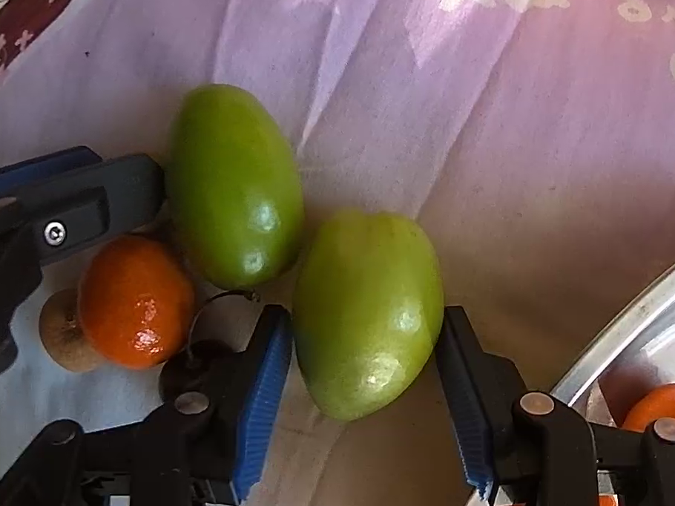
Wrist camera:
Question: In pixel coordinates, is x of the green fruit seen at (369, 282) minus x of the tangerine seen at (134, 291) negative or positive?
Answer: positive

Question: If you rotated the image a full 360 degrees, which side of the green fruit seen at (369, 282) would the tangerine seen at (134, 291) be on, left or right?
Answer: left

